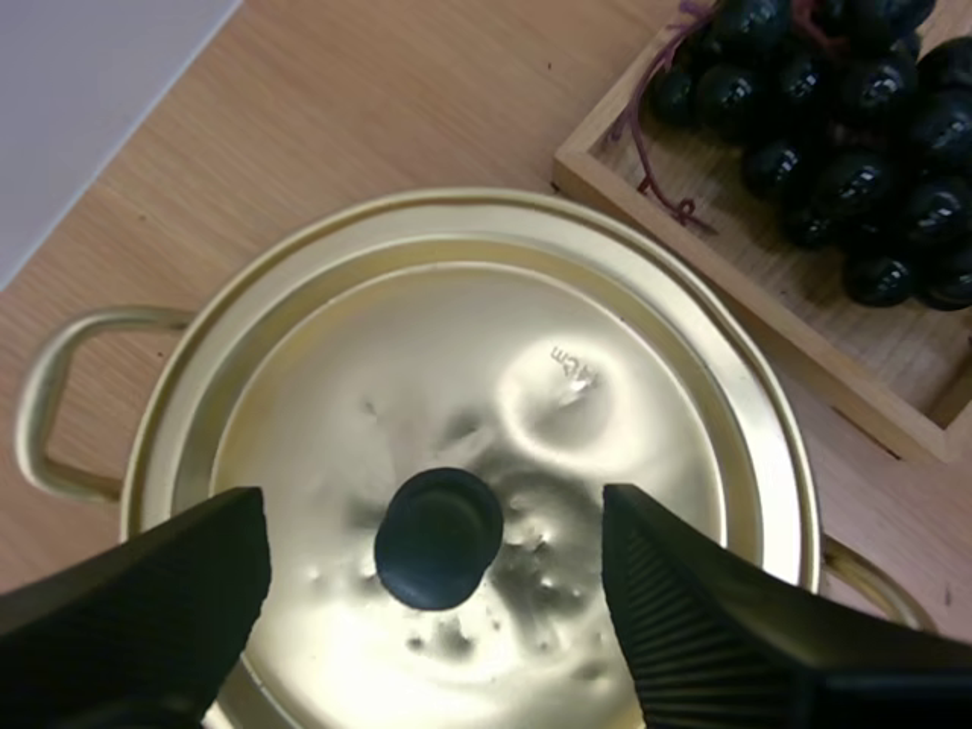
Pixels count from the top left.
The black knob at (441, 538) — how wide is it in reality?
2.5 centimetres
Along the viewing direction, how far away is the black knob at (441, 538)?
11.9 centimetres
